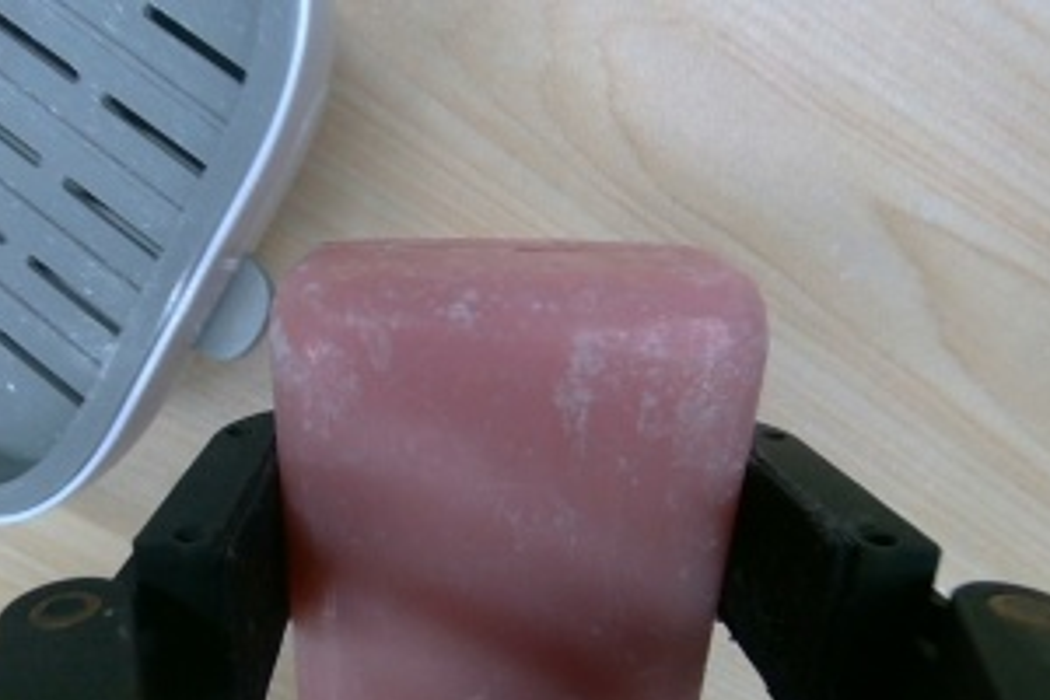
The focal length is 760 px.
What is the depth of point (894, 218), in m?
0.165
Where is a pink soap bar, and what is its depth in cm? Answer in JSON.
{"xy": [519, 376], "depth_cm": 7.6}
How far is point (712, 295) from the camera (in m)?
0.074
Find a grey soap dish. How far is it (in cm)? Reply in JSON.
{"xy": [33, 152], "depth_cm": 13.5}
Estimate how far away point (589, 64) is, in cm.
15.6
